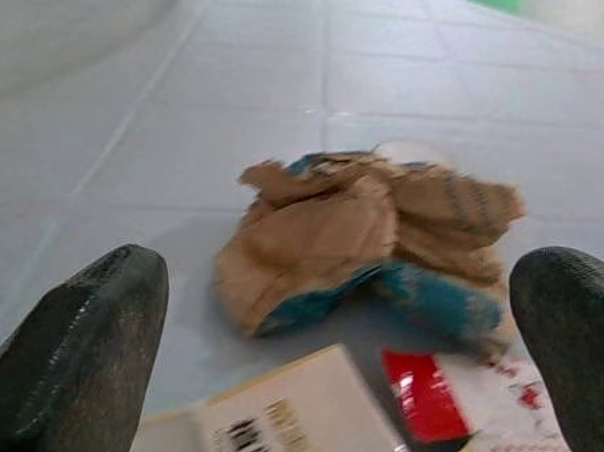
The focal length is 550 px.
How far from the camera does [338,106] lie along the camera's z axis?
1.102 ft

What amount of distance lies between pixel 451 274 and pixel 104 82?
0.238 m

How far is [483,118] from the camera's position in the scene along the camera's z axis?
0.349m

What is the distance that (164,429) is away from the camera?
14.3 centimetres

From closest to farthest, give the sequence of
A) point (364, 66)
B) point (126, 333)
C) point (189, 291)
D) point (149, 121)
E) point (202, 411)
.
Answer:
1. point (126, 333)
2. point (202, 411)
3. point (189, 291)
4. point (149, 121)
5. point (364, 66)

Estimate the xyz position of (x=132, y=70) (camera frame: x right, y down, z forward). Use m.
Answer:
(-0.108, -0.099, 0.345)

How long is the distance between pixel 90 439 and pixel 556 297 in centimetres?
7.1

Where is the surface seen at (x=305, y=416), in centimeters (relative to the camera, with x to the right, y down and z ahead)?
(0.1, 4.9, 13.9)

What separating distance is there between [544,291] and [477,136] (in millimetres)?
252

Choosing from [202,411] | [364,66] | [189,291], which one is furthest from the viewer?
[364,66]

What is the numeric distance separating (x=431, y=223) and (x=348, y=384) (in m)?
0.076

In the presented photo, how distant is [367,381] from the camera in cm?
16.8

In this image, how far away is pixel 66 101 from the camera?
300 mm

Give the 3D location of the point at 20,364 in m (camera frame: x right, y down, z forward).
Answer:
(-0.033, 0.016, 0.062)

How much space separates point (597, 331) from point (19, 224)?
0.670 ft

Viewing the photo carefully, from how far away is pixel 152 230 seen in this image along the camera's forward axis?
0.712 ft

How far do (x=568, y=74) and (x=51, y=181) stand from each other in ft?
1.308

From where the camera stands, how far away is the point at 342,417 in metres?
0.137

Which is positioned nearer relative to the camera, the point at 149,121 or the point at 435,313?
the point at 435,313

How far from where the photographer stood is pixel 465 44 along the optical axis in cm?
47.2

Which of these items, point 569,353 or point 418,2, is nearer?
point 569,353

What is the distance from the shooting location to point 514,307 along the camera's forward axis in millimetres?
104

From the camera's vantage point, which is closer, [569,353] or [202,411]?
[569,353]
